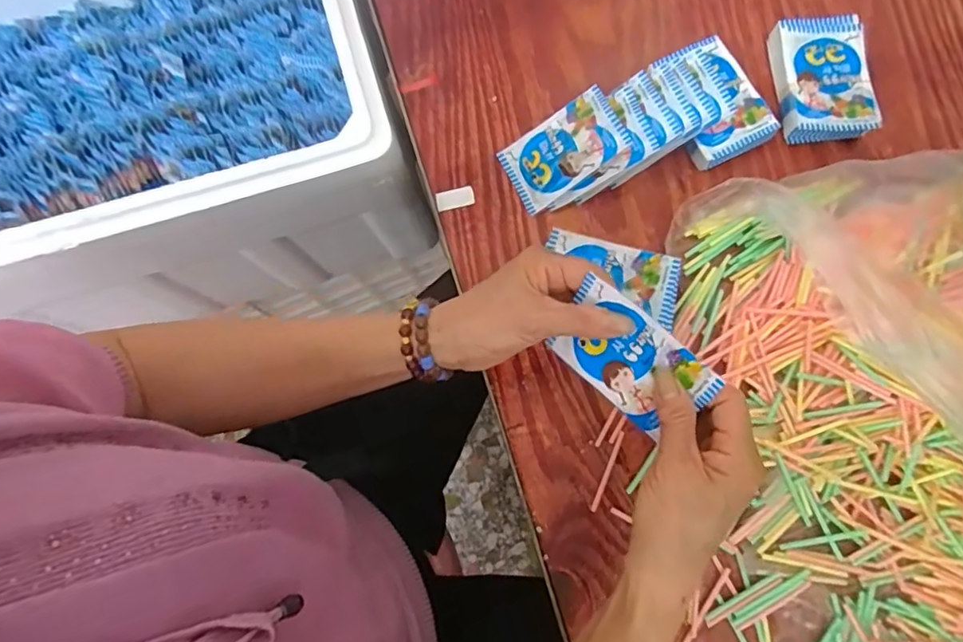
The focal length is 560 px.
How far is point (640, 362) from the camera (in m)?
0.350
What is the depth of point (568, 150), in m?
0.469
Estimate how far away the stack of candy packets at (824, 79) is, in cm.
49.5
